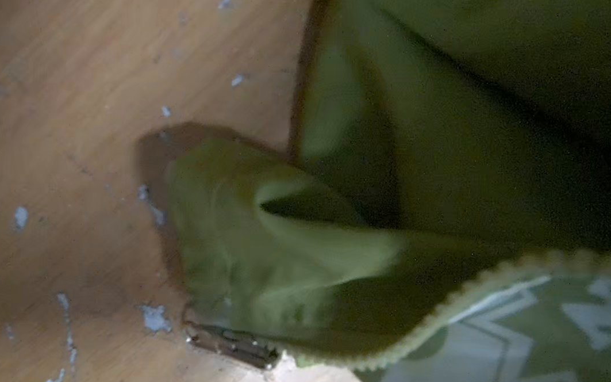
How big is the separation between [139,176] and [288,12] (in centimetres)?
6.2

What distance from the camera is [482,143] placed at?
104 millimetres

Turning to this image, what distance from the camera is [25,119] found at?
0.106 m

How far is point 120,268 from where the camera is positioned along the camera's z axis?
11.7cm

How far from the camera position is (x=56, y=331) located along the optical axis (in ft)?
0.379

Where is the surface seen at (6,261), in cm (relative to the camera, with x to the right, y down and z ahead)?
(-9.8, 2.1, 11.0)

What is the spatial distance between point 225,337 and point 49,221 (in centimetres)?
6.7

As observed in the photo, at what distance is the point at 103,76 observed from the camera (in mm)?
109

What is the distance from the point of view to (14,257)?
0.110 metres

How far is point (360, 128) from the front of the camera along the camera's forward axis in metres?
0.113

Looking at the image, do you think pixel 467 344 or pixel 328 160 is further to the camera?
pixel 328 160

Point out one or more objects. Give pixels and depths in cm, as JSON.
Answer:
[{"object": "metal slider", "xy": [232, 343], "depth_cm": 12.1}]

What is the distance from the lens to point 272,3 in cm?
11.6

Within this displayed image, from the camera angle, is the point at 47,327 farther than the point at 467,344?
Yes

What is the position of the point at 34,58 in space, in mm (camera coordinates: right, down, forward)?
(-78, -36, 105)

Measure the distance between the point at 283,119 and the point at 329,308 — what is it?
53 mm

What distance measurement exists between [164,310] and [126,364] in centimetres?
2.4
